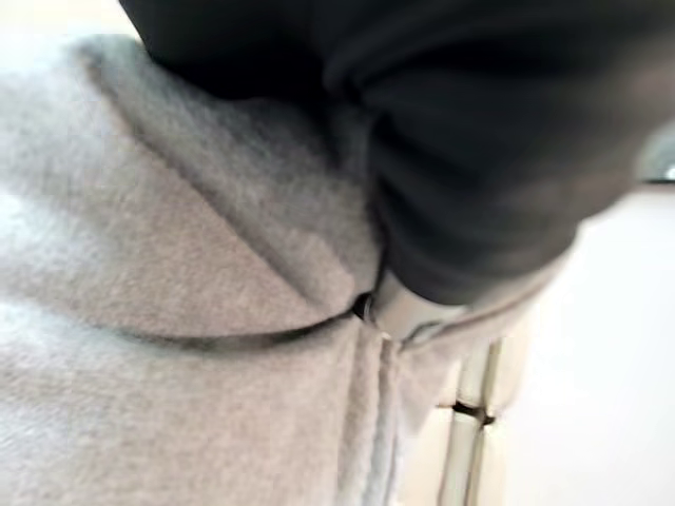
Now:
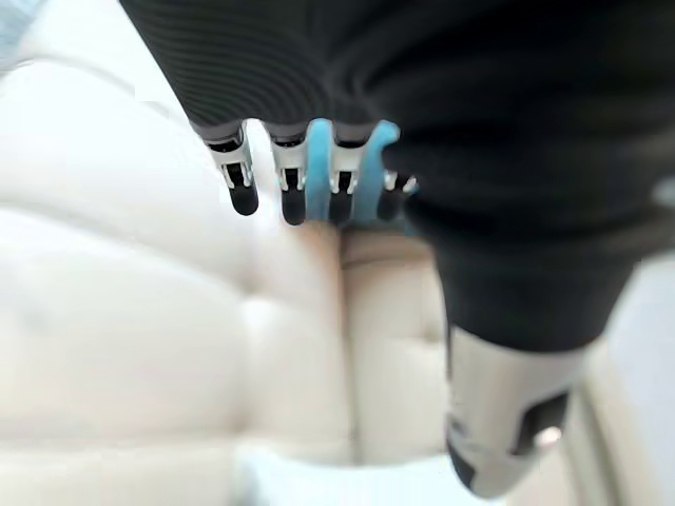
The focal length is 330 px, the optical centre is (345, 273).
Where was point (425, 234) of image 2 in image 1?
on the gripper
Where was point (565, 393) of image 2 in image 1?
on the gripper
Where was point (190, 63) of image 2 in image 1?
on the gripper
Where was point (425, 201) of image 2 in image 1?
on the gripper
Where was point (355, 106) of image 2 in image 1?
on the gripper
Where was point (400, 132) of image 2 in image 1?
on the gripper
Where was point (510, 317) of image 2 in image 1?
on the gripper
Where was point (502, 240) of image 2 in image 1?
on the gripper
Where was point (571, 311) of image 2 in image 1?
on the gripper
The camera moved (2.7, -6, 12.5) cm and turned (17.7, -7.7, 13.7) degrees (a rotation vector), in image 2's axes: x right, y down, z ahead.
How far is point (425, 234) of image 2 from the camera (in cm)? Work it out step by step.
In image 1: it moves with the camera, so can't triangulate
Estimated depth ≈ 6.8 cm
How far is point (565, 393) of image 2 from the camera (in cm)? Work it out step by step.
In image 1: it moves with the camera, so can't triangulate
Estimated depth ≈ 6.8 cm
